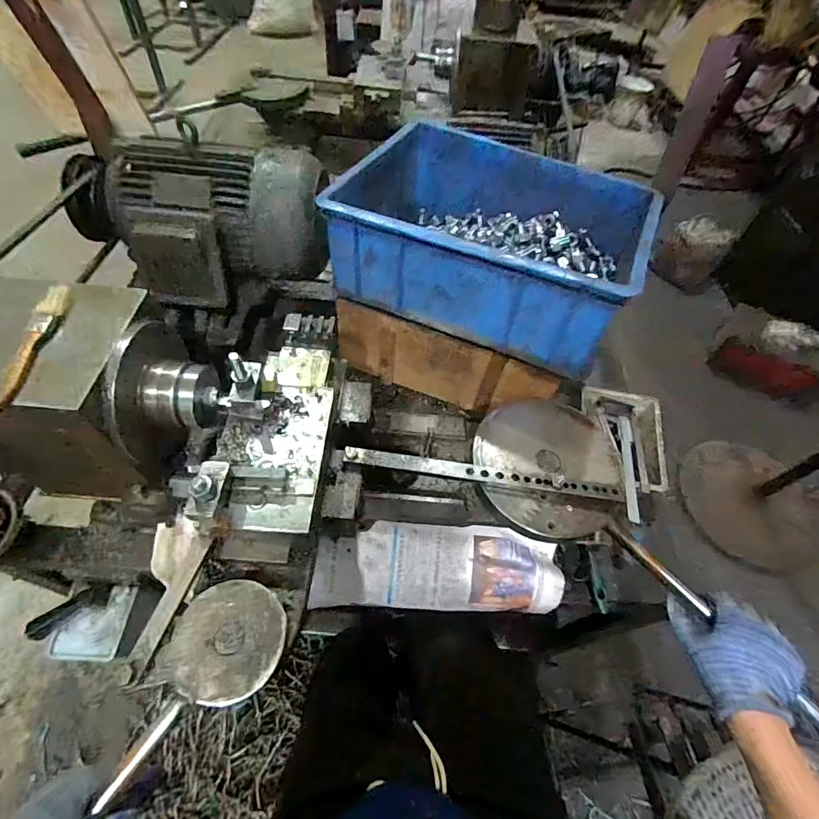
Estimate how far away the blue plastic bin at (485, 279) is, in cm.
64.3
